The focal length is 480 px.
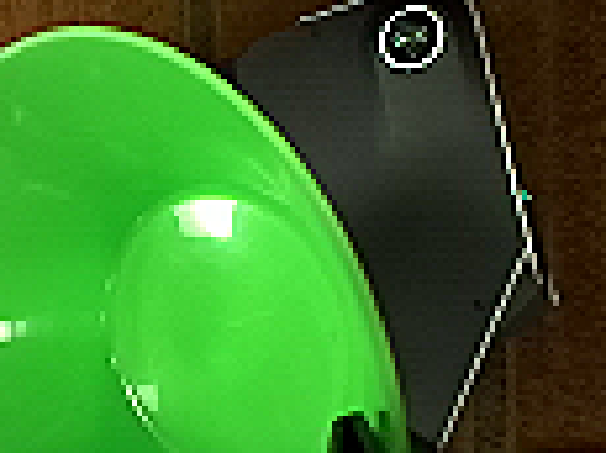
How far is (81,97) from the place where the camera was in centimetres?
13.9

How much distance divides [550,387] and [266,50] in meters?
0.579

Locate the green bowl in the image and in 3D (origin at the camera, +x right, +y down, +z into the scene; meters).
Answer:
[118, 281], at (-0.070, 0.021, 0.180)

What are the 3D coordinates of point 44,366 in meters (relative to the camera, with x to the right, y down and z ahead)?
(-0.091, 0.049, 0.166)

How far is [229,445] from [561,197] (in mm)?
609

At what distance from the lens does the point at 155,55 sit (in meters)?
0.117

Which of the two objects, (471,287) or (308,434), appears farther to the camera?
(471,287)

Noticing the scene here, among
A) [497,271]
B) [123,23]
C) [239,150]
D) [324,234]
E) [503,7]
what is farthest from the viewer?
[123,23]

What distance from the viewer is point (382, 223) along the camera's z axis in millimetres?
427

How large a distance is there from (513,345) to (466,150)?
1.296 feet

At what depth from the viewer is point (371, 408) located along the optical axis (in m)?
0.115

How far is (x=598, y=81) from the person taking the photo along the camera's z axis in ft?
2.005

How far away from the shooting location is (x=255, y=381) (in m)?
0.161

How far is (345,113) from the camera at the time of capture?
442mm

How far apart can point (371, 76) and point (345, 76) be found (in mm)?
25

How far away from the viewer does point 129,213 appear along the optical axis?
0.575ft

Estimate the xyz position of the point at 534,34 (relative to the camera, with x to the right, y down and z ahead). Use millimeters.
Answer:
(303, -253, 628)
